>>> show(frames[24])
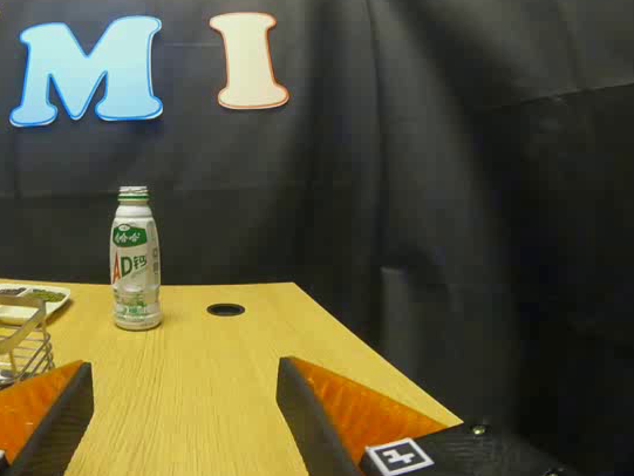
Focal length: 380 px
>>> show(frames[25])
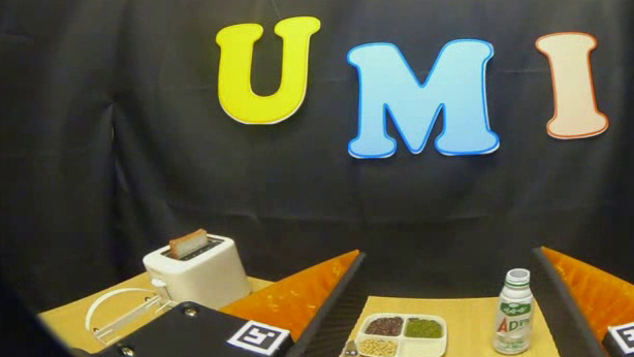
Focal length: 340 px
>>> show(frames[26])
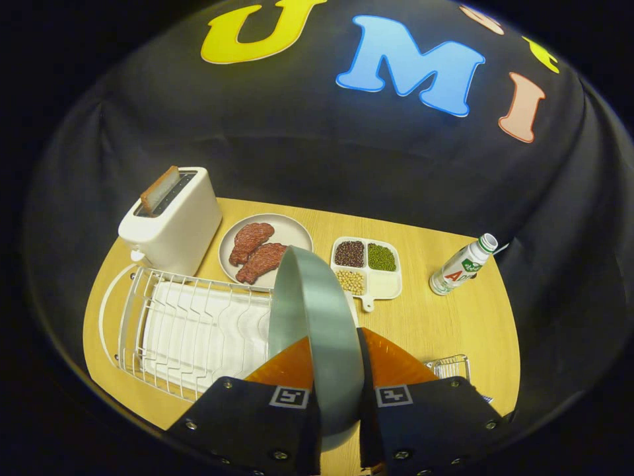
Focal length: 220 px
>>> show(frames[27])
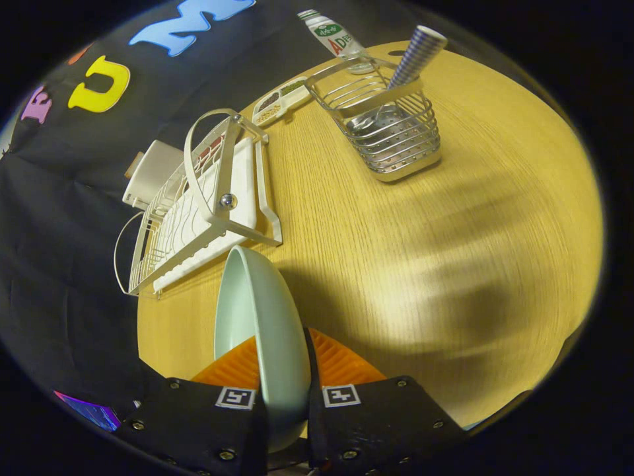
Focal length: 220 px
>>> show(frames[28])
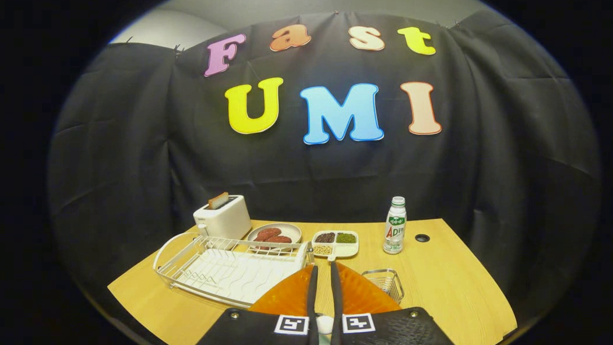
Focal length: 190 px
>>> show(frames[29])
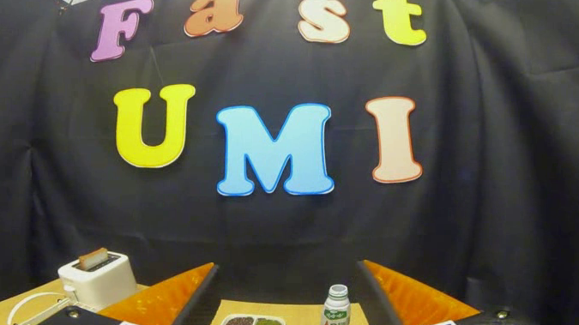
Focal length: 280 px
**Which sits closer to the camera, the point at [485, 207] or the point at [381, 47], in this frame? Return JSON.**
{"answer": "point at [485, 207]"}

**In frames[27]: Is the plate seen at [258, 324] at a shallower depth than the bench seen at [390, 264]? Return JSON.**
{"answer": true}

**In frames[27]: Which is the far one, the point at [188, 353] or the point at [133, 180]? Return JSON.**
{"answer": "point at [133, 180]"}

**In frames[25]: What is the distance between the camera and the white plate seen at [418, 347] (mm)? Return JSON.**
{"answer_mm": 503}

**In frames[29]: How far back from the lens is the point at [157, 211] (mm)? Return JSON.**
{"answer_mm": 826}

